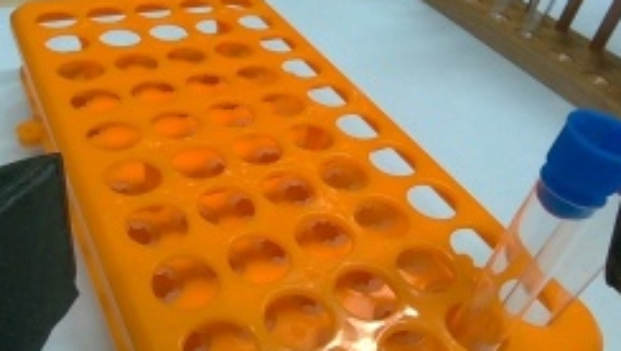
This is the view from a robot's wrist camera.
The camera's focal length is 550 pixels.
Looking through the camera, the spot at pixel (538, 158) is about thirty-one centimetres away.
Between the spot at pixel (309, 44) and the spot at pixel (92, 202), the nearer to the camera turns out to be the spot at pixel (92, 202).
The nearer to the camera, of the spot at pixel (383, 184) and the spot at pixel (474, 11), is the spot at pixel (383, 184).
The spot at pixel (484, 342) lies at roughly fifteen centimetres from the camera.
